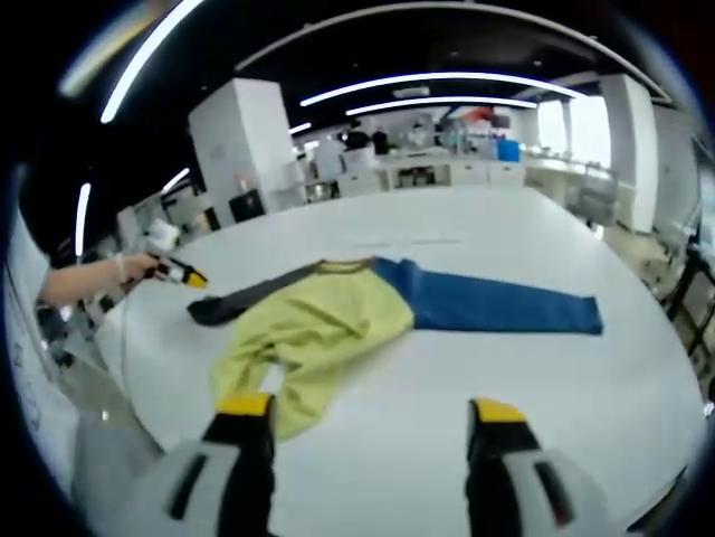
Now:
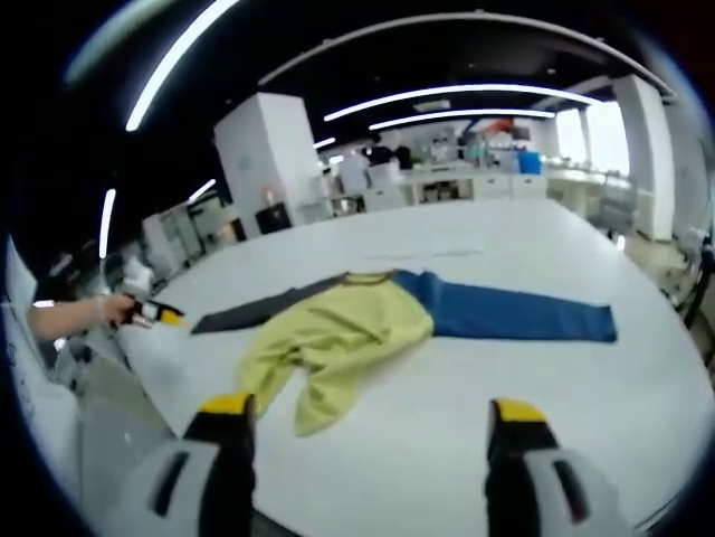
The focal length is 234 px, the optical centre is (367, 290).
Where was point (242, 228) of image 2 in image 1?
[216, 217]
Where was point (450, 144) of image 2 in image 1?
[428, 131]
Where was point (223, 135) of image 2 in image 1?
[198, 123]
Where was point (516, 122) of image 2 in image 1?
[496, 110]
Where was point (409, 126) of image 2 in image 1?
[386, 112]
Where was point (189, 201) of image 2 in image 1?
[162, 192]
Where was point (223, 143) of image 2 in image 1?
[198, 131]
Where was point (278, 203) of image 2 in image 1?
[252, 190]
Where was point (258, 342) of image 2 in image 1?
[233, 338]
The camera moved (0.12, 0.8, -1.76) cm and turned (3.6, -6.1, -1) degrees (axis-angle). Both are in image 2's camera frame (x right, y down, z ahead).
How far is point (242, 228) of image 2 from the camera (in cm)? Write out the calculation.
Match in image 1: (216, 217)
Lens distortion: too large to triangulate
Estimated depth ≈ 310.2 cm
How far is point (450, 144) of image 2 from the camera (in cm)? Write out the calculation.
Match in image 1: (428, 131)
Lens distortion: too large to triangulate
Estimated depth ≈ 511.5 cm
